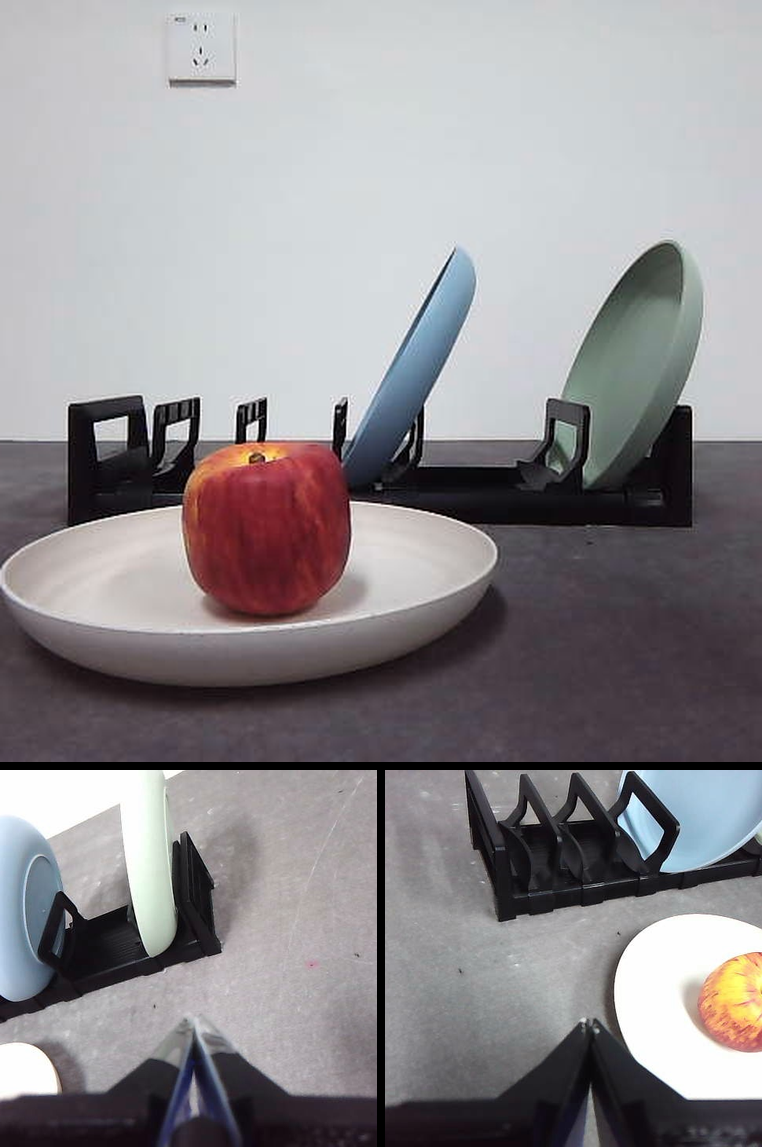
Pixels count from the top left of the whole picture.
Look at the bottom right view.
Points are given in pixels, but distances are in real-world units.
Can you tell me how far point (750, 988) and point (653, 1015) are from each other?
7.7cm

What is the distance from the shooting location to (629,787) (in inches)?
15.18

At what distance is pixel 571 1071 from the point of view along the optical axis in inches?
3.62

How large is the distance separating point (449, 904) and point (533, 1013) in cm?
13.6

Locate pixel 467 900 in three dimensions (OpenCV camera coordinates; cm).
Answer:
(-9.8, -5.5, 33.9)

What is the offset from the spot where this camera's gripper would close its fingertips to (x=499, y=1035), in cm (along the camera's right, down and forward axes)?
(-6.0, 2.9, 12.9)

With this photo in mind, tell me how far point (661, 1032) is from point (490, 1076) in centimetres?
13.2

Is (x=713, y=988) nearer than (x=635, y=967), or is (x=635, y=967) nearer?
(x=713, y=988)

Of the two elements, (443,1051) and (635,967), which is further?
(635,967)

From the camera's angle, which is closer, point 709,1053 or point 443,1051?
point 443,1051

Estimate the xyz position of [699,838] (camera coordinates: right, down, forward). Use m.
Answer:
(0.129, -0.122, 0.361)

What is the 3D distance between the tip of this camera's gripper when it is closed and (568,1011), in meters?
0.150

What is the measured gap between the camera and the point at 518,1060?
25.2cm

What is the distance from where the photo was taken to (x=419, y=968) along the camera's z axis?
287 millimetres

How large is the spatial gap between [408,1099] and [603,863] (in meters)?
0.251

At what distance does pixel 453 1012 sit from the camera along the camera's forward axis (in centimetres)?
26.8

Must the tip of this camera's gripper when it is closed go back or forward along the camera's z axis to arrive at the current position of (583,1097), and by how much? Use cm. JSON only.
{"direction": "back", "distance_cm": 2.5}

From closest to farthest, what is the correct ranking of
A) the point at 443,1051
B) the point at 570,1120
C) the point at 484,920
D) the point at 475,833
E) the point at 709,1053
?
the point at 570,1120
the point at 443,1051
the point at 709,1053
the point at 484,920
the point at 475,833

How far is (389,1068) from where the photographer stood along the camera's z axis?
0.782ft

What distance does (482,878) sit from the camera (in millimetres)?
360

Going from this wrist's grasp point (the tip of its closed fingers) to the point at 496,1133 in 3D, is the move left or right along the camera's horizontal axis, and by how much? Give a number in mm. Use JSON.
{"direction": "left", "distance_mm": 17}

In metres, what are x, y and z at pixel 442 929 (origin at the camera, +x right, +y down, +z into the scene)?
(-0.113, -0.025, 0.313)

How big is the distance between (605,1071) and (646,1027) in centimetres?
19.4

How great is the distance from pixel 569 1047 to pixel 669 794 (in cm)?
36.9

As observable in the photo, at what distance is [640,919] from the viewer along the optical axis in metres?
0.356

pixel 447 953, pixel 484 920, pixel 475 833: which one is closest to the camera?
pixel 447 953

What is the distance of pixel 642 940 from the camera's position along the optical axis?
1.006ft
